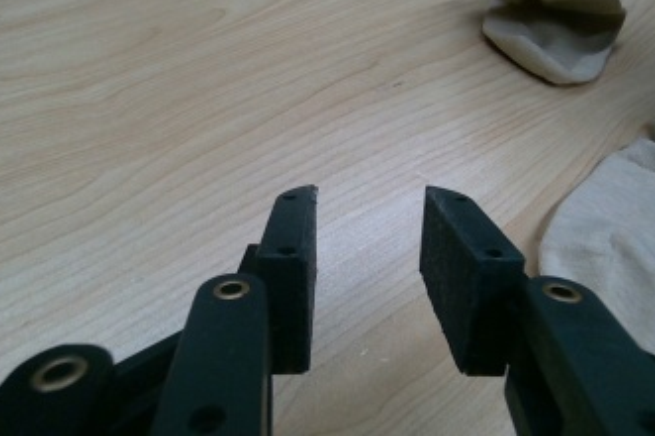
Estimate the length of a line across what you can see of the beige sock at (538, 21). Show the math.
True size: about 8.4 cm
Edges: (483, 21), (622, 21)
Size in pixels = 622 - 483 = 139 px
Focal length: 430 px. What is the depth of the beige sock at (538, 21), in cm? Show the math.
Distance from the camera = focal length * true size / size in pixels = 430 * 8.4 / 139 = 26.0 cm
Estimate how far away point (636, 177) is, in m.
0.198
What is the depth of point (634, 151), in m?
0.207
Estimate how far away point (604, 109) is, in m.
0.231
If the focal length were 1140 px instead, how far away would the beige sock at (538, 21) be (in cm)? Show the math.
Distance from the camera = focal length * true size / size in pixels = 1140 * 8.4 / 139 = 68.9 cm
